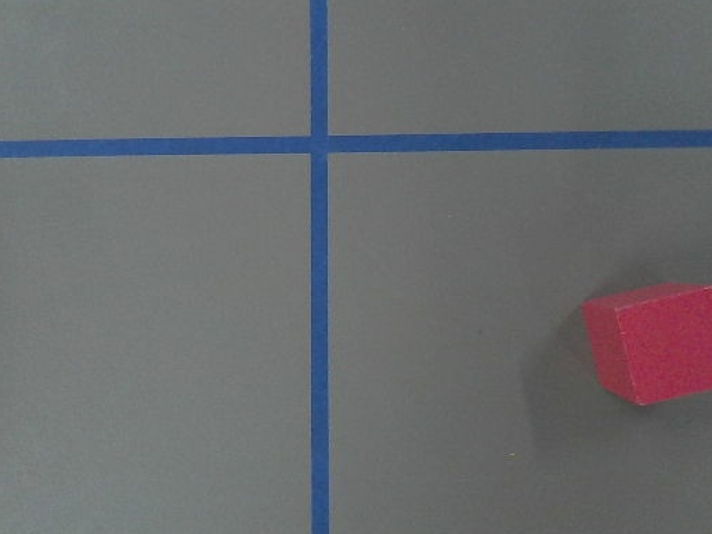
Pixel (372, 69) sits 15 inches from the camera.
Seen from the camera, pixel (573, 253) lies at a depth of 15 inches.
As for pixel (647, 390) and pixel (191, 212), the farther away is pixel (191, 212).
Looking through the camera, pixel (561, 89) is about 15 inches away.
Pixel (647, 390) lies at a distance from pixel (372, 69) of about 9 inches.
